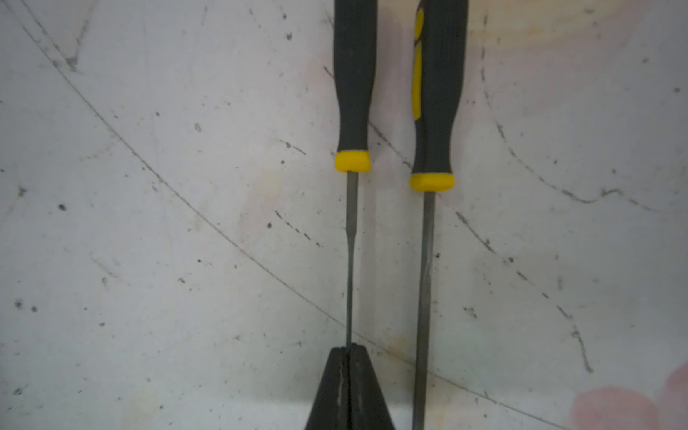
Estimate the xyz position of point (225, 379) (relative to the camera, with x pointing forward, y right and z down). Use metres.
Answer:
(0.107, -0.049, 0.063)

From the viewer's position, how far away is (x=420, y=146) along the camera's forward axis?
89 millimetres

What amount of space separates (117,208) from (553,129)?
17.2 centimetres

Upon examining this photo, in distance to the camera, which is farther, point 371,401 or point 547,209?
point 547,209

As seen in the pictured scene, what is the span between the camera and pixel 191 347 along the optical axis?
0.106 meters

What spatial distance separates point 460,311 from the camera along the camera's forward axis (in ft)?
0.338

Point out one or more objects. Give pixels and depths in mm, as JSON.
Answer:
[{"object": "mat", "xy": [139, 227], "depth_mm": 103}]

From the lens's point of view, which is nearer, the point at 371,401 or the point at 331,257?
the point at 371,401

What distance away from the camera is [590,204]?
0.099m

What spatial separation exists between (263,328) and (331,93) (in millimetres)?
91

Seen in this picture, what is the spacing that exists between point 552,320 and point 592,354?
0.021m

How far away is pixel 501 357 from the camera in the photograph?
10.4cm

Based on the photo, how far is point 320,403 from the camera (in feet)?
0.223

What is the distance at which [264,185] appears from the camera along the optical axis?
101mm

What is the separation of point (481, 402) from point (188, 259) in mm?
130

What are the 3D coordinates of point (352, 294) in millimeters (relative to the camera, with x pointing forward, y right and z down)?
(103, 4, 30)

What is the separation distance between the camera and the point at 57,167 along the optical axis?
0.103 m
